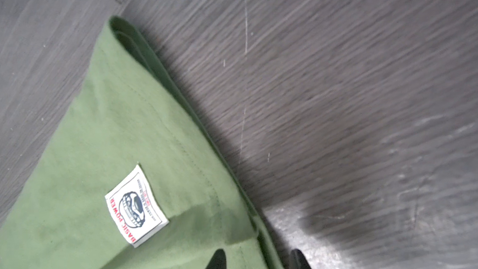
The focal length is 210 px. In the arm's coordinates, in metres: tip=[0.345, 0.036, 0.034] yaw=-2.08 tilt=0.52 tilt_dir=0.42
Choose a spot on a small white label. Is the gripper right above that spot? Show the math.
Small white label: at (138, 217)
Spot straight below the gripper: (277, 229)
Offset right in the image ≈ -0.093 m
Offset up in the image ≈ -0.007 m, ignoring height (the point only appears above the landing spot because of the viewpoint)
Image right, in the arm's axes = (cos(yaw), sin(yaw)) = (cos(-2.08), sin(-2.08)) = (-0.487, -0.873)
Image up, in the arm's axes = (-sin(yaw), cos(yaw)) = (0.873, -0.487)
Move = offset right × image right + offset up × image up = -0.093 × (-0.487, -0.873) + (-0.007) × (0.873, -0.487) = (0.039, 0.085) m
Goal = tip + move = (0.345, 0.036) + (0.039, 0.085) = (0.384, 0.121) m
Length of the move = √(0.039² + 0.085²) = 0.094 m
Lined up (within 0.02 m)? 0.094 ≥ 0.02, so no
